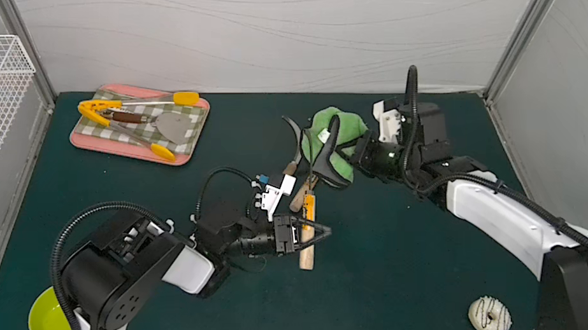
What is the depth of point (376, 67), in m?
1.224
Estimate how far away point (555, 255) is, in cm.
47.4
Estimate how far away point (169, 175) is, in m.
1.089
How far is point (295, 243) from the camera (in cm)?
77.9
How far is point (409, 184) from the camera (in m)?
0.702
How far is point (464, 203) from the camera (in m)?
0.621
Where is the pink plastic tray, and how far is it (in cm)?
(146, 150), 110.7 cm
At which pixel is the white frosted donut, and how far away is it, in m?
(487, 315), 0.846 m
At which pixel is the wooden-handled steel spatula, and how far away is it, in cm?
(171, 126), 115.0 cm
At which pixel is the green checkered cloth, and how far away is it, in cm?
(142, 121), 115.0 cm
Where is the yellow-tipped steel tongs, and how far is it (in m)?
(93, 109), 1.162 m
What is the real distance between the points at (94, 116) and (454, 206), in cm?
85.3
